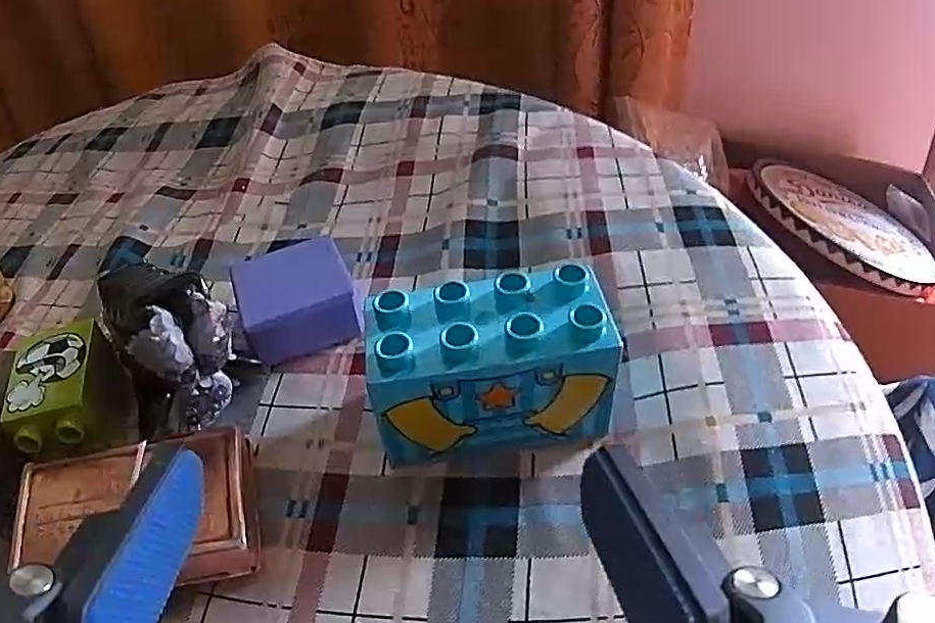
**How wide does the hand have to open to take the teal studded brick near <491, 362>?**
approx. 6.2 centimeters

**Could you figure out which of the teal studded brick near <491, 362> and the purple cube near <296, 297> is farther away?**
the purple cube

